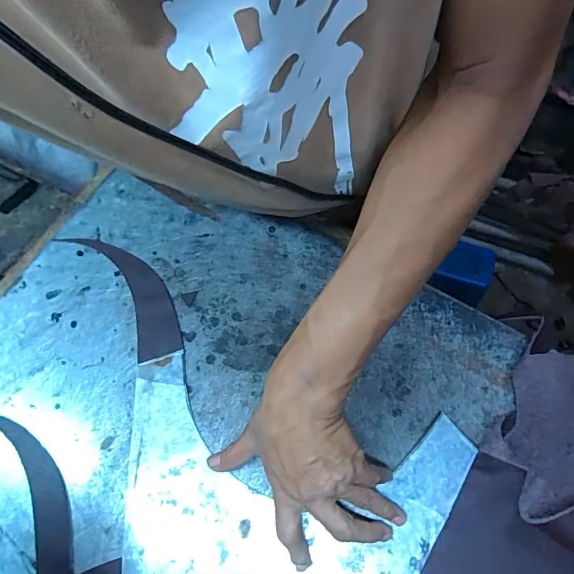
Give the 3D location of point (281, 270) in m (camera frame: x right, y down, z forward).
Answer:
(-0.005, -0.013, 0.451)

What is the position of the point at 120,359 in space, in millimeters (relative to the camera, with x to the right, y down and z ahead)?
(-167, 77, 413)

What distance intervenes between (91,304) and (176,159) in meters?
0.23

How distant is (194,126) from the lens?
23.8 centimetres

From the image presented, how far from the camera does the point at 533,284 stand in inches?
57.49

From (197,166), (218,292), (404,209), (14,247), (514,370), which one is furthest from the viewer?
(14,247)

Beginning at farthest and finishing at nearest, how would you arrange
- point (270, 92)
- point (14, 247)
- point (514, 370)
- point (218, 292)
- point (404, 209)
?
point (14, 247) → point (218, 292) → point (514, 370) → point (404, 209) → point (270, 92)

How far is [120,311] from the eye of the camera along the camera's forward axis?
44.0cm

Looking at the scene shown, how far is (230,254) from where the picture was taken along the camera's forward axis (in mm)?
465

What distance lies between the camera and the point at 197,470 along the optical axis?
1.163 feet

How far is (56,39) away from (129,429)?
12.06 inches

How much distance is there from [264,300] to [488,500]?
0.933 ft

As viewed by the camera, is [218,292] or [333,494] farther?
[218,292]

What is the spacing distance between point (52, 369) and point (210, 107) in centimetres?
31.9

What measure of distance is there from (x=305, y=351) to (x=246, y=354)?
150mm

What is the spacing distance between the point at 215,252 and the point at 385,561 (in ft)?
1.14

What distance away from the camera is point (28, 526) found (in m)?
0.34

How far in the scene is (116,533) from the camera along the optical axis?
33.5cm

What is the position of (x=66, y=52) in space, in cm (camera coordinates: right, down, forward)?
(-9.2, -9.6, 19.6)

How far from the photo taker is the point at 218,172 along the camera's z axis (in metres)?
0.31

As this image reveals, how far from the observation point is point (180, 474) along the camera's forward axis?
353mm

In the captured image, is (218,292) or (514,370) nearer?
(514,370)
